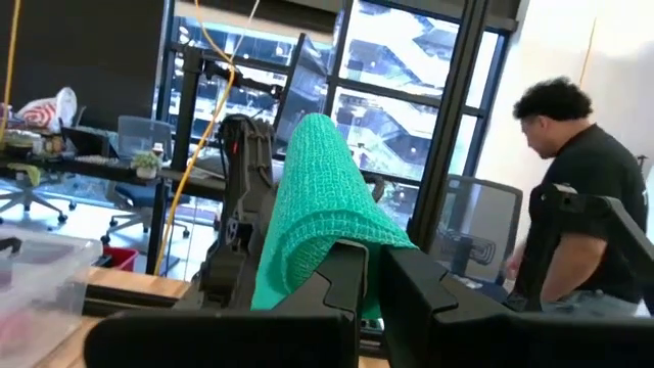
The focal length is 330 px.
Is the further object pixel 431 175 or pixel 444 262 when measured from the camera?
pixel 444 262

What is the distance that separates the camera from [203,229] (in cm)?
334.6

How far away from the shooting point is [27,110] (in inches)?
110.38

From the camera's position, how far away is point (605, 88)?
9.138ft

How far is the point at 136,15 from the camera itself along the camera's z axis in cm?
301.3

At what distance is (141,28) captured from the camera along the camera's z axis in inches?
119.45

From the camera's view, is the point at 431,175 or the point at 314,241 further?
the point at 431,175

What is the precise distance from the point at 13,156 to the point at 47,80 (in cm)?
162.5

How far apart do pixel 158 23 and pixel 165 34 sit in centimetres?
11.0

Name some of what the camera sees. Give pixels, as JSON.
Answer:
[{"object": "person", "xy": [600, 168]}, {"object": "bandage", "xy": [329, 189]}]

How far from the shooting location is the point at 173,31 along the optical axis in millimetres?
3150

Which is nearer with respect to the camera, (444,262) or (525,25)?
(444,262)

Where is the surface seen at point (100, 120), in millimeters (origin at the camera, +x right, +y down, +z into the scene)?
(-2175, -640, 3102)

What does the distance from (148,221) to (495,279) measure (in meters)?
2.815

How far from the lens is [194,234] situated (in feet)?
10.560

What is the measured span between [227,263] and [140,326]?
2.043ft

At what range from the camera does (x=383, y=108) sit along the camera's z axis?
10.944 ft

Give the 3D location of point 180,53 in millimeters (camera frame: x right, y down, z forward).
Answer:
(-1425, -1276, 3125)
